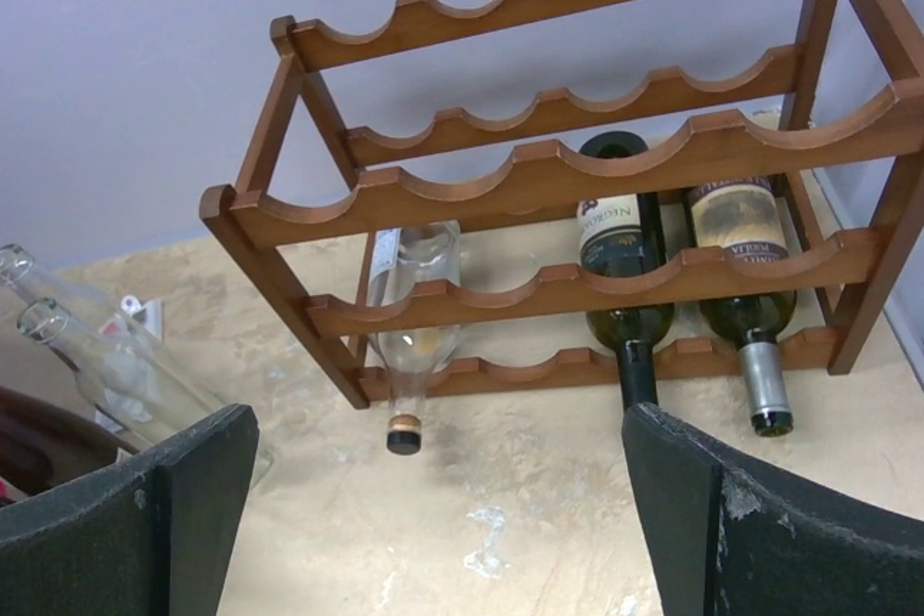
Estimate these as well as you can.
Q1. How close are the fingertips to the wine rack at 913,123, distance-wise? [mm] A rough figure will do. Tell me briefly.
A1. The separation between the fingertips and the wine rack at 913,123 measures 316 mm.

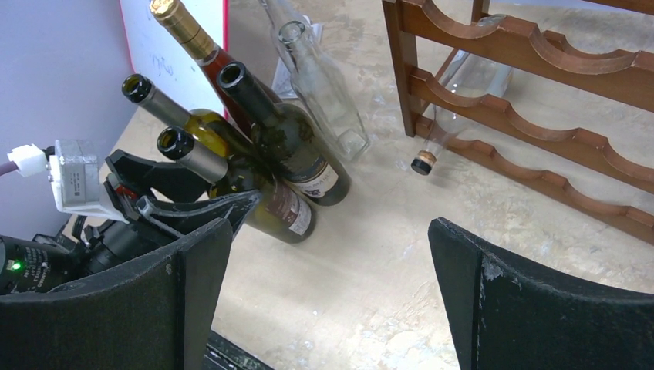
Q2. How close are the fingertips to the wine bottle at 296,153, distance-wise? [mm] A rough figure will do. Tell me briefly.
A2. The separation between the fingertips and the wine bottle at 296,153 measures 239 mm.

